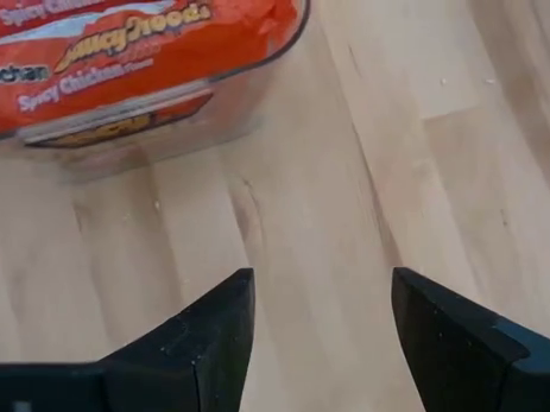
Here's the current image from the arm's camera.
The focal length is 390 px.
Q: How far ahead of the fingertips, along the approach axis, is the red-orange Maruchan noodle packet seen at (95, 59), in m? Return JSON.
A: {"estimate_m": 0.05}
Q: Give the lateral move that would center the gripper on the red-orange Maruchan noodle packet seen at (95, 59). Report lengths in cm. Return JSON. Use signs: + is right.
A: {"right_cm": -8}
